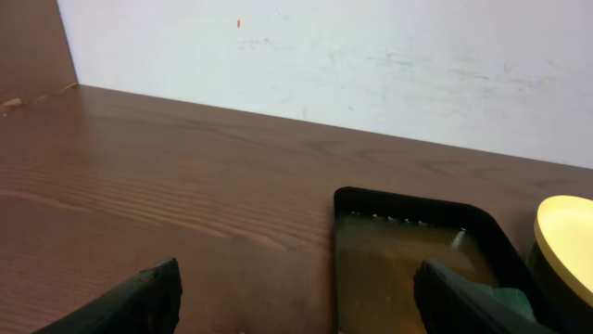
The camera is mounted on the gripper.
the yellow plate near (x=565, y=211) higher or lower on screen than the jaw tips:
higher
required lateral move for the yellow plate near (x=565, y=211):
right
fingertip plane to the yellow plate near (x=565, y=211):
23.6 cm
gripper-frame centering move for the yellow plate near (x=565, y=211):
right: 32.8 cm / down: 13.8 cm
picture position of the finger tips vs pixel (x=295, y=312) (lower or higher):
higher
